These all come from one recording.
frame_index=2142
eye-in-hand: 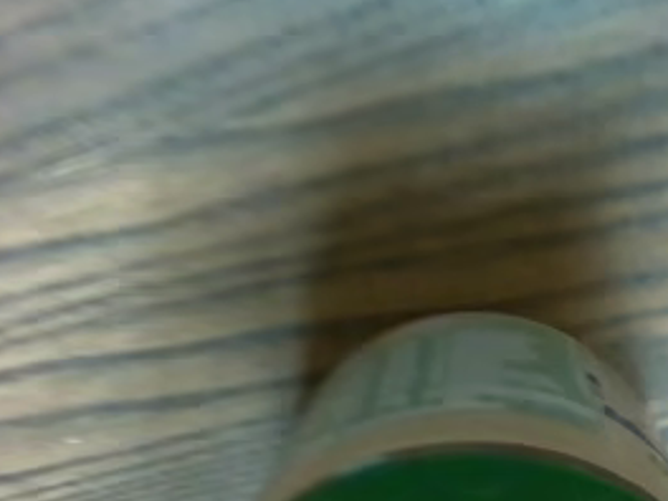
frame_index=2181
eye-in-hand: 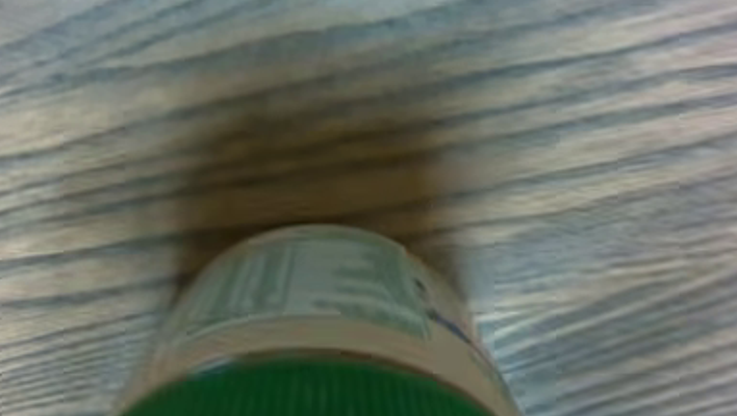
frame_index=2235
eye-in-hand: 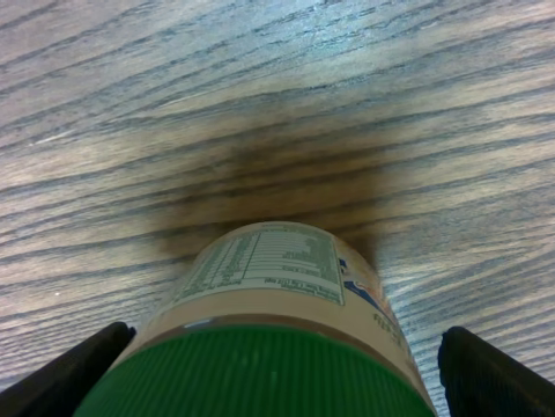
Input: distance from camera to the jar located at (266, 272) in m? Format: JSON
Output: {"result_m": 0.076}
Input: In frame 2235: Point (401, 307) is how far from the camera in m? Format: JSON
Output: {"result_m": 0.122}
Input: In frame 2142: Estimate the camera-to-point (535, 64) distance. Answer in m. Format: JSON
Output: {"result_m": 0.134}
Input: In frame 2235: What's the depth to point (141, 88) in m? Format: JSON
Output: {"result_m": 0.111}
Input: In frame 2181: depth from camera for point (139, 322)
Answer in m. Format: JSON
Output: {"result_m": 0.132}
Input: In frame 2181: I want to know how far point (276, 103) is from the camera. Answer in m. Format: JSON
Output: {"result_m": 0.123}
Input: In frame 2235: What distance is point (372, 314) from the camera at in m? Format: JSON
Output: {"result_m": 0.073}
